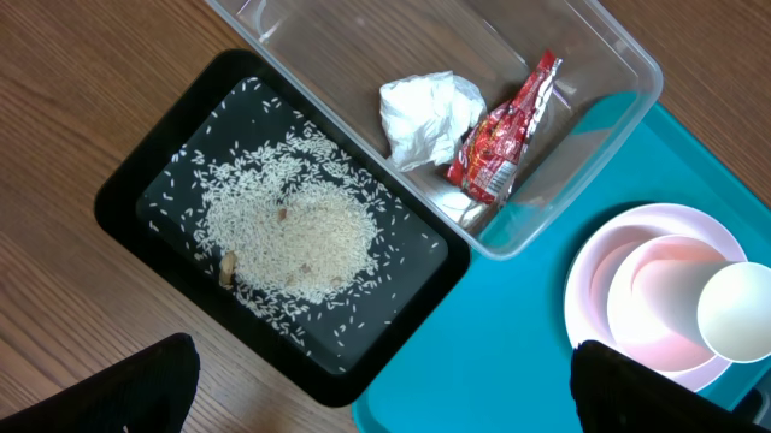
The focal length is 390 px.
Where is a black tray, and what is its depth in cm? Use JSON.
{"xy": [333, 373], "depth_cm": 36.5}
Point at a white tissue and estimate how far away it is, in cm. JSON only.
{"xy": [431, 104], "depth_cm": 31.0}
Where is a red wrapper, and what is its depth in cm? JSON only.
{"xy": [483, 168], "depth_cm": 32.8}
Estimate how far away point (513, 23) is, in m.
0.34
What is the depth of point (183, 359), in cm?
8.9
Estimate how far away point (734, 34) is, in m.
0.38
